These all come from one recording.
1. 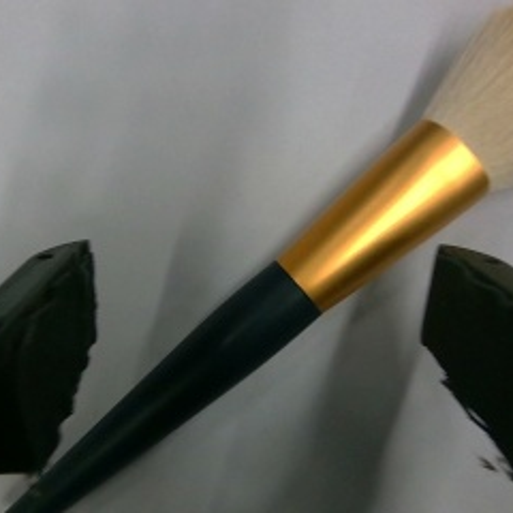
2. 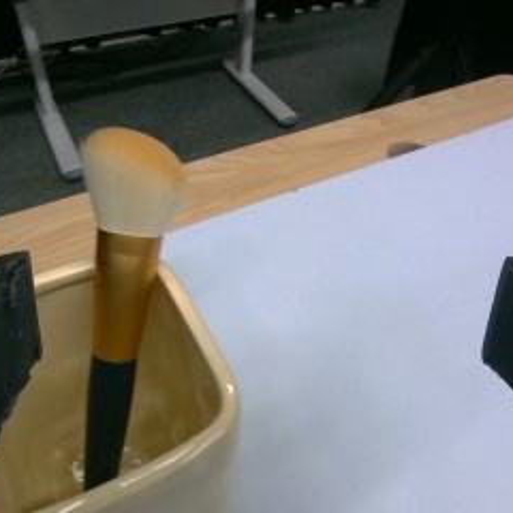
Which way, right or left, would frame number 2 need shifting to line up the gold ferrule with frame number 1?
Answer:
right
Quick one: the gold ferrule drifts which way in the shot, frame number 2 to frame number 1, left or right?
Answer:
right
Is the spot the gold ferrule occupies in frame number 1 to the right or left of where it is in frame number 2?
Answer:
right
